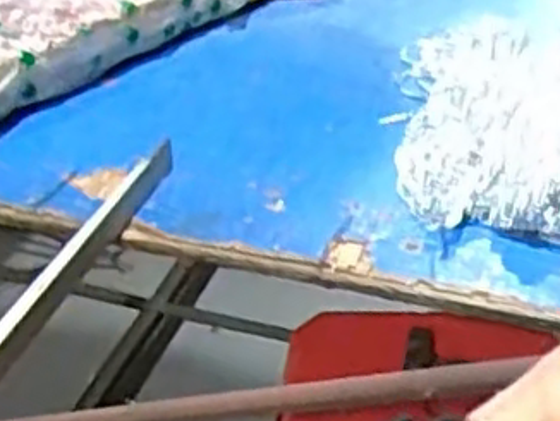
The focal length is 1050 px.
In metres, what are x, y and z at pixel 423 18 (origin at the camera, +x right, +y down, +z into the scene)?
(0.151, -0.202, 1.122)

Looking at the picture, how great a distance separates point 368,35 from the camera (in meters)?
1.09

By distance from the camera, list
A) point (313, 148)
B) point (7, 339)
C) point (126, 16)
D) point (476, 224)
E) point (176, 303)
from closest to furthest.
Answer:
point (7, 339) → point (476, 224) → point (313, 148) → point (126, 16) → point (176, 303)

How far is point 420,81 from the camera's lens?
0.98 meters

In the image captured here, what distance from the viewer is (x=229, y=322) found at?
6.149 ft

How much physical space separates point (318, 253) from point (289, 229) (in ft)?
0.15

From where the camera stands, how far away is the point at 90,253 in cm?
74.2

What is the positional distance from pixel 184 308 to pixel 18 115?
917mm

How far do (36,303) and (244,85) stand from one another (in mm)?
386

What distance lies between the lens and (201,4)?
1.07 metres

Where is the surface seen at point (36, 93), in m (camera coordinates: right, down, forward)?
(-0.217, -0.104, 0.939)

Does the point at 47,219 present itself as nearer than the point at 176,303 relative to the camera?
Yes

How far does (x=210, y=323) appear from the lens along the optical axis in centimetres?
185.6

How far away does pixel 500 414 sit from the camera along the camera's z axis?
0.29 metres

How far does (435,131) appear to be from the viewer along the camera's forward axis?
88.7 cm

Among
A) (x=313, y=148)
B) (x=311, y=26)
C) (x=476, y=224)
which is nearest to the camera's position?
(x=476, y=224)

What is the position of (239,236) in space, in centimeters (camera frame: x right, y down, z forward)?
(-3.0, 1.9, 78.5)

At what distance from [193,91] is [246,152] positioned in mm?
135

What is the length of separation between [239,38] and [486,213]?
16.54 inches

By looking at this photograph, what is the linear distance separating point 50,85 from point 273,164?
22.9 cm

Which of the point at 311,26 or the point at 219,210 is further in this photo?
the point at 311,26

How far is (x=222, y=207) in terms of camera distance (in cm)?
81.1

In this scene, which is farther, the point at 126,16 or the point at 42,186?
the point at 126,16
